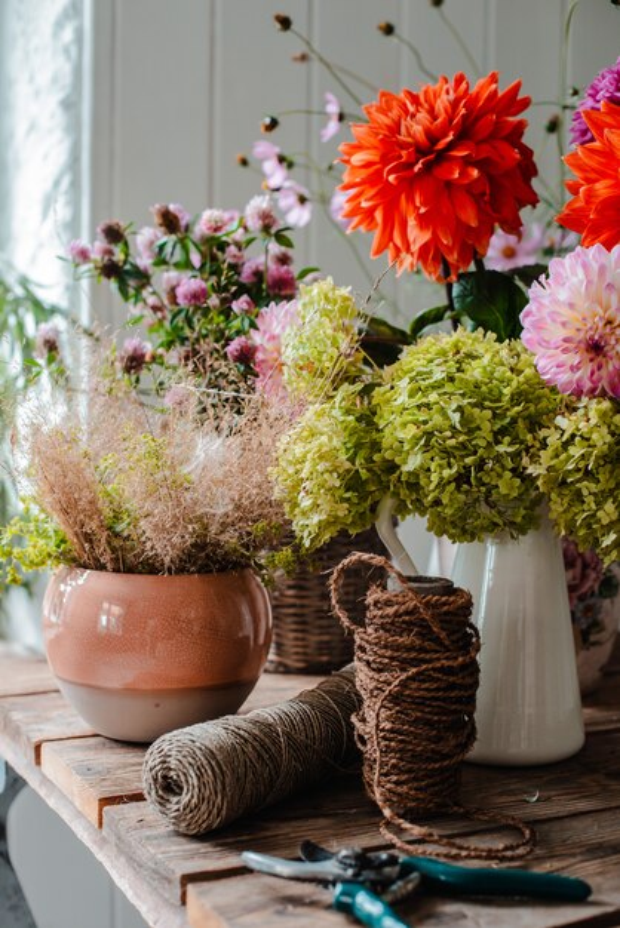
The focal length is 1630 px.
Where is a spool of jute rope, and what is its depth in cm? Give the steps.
Position in the image: (419, 707)
Endpoints: (389, 562), (448, 856)
Size in the image = √((448 − 389)² + (856 − 562)²) = 300 px
Real size ≈ 18.9 cm
Depth = focal length × real size / size in the image = 1630 × 18.9 / 300 = 102.7 cm
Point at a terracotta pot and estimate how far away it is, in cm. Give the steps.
Position in the image: (153, 645)
Endpoints: (46, 648), (269, 642)
Size in the image = √((269 − 46)² + (648 − 642)²) = 223 px
Real size ≈ 15.4 cm
Depth = focal length × real size / size in the image = 1630 × 15.4 / 223 = 112.6 cm
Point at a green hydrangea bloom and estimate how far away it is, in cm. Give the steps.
Position in the image: (465, 433)
Endpoints: (456, 332), (475, 540)
Size in the image = √((475 − 456)² + (540 − 332)²) = 209 px
Real size ≈ 13.5 cm
Depth = focal length × real size / size in the image = 1630 × 13.5 / 209 = 105.3 cm
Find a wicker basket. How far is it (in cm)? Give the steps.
Position in the image: (313, 611)
Endpoints: (287, 672), (370, 529)
Size in the image = √((370 − 287)² + (672 − 529)²) = 165 px
Real size ≈ 14.0 cm
Depth = focal length × real size / size in the image = 1630 × 14.0 / 165 = 138.3 cm
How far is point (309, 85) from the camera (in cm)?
176.6
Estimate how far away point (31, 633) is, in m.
1.788
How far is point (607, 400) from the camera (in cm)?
102.3
